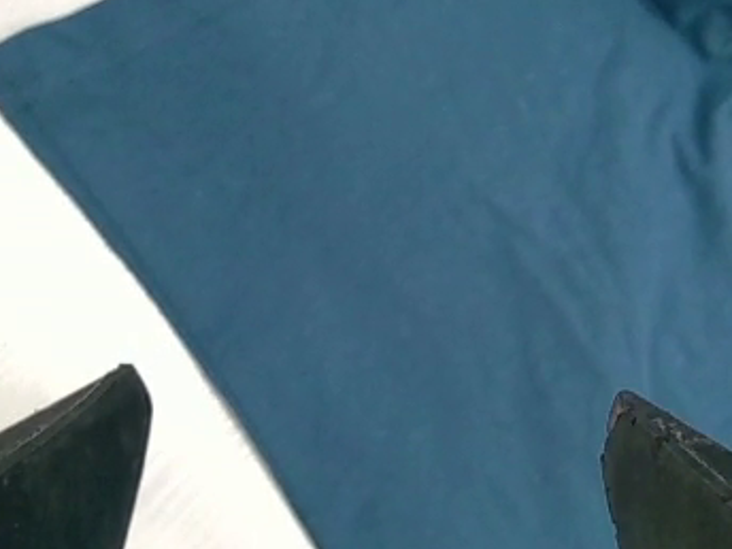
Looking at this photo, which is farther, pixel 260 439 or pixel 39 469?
pixel 260 439

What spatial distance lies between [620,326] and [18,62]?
9.25 inches

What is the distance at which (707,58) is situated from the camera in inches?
14.05

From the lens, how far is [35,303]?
0.833 ft

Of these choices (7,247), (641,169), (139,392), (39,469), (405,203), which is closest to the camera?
(39,469)

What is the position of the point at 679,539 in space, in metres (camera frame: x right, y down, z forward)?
(0.041, 0.035, 0.106)

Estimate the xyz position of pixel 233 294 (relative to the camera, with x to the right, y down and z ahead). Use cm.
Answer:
(-4.3, 0.7, 27.5)

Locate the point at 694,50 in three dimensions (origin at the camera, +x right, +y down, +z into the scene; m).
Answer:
(0.142, -0.097, 0.356)

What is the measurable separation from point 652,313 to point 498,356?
0.074 meters

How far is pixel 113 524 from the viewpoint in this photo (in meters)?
0.153

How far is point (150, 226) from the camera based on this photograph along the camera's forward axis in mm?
268

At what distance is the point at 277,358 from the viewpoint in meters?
0.278

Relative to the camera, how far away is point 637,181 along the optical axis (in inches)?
13.38

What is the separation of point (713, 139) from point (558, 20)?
0.086 m

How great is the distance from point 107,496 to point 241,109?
16.6 centimetres

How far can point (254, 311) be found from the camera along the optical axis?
10.90 inches

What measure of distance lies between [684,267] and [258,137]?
18.4 centimetres

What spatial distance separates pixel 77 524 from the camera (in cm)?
12.7

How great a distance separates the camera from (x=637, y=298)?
33.3cm

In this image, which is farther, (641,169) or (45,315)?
(641,169)

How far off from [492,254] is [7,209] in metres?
0.166

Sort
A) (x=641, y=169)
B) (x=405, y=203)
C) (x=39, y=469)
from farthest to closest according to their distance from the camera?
(x=641, y=169) → (x=405, y=203) → (x=39, y=469)
